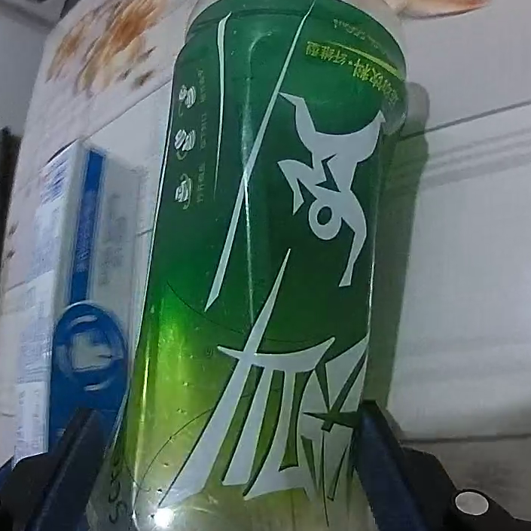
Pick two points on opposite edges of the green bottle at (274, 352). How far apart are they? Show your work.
True span ≈ 5.4 cm
Edges: (137, 340), (367, 361)
Apparent span = sqrt((367 - 137)^2 + (361 - 340)^2) = 231 px
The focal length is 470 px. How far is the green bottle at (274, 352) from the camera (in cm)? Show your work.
Distance = focal length * true span / apparent span = 470 * 5.4 / 231 = 11.0 cm
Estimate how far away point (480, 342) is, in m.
0.110
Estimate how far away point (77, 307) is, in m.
0.197
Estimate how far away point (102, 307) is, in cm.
20.6
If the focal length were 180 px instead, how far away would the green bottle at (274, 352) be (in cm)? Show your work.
Distance = focal length * true span / apparent span = 180 * 5.4 / 231 = 4.2 cm
